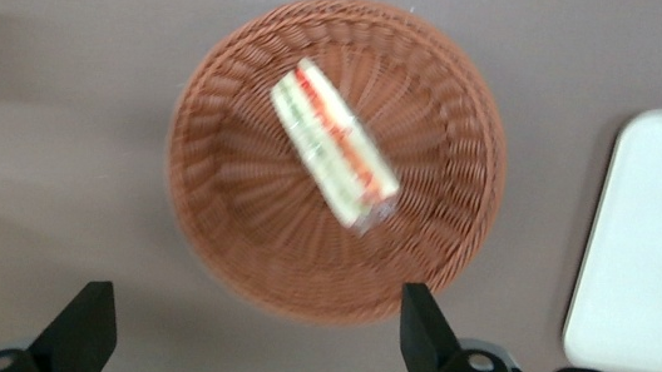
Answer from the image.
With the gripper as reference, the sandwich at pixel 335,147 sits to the right.
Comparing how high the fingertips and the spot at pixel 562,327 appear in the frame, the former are higher.
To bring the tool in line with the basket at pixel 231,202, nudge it left.
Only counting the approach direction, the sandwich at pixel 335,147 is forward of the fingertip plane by 21.0 cm.
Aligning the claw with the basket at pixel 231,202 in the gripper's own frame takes 5.1 cm to the left and 6.5 cm down.
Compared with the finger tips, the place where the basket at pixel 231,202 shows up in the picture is higher.
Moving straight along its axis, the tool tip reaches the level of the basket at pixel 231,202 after 30.5 cm.
